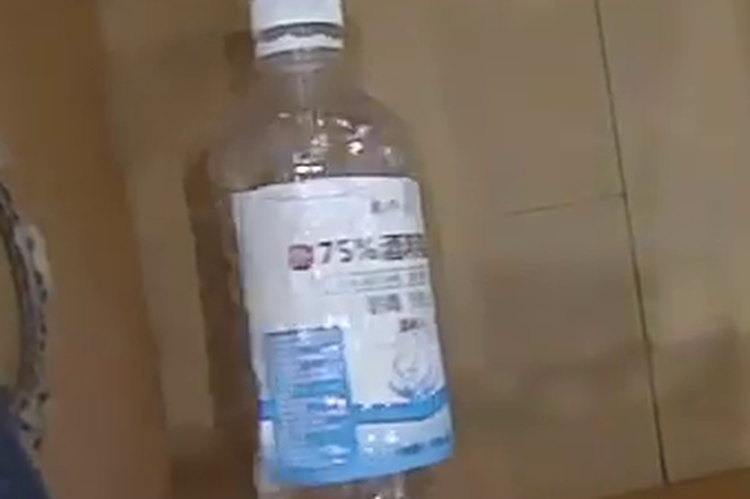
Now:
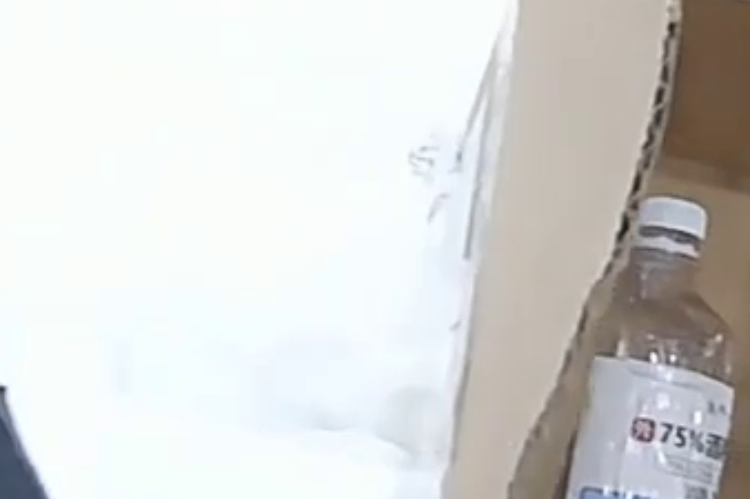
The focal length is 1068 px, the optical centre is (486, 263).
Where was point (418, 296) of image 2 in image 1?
hidden
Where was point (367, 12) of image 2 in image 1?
out of view
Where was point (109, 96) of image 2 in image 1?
out of view
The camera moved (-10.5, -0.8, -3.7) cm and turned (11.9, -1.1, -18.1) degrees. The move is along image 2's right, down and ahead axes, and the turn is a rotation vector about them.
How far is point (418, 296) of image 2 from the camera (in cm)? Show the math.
Same point in image 1: hidden, so can't triangulate
Depth by eye ≈ 41.8 cm
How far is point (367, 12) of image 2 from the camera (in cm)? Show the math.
Same point in image 1: out of view, so can't triangulate
Depth by eye ≈ 43.1 cm
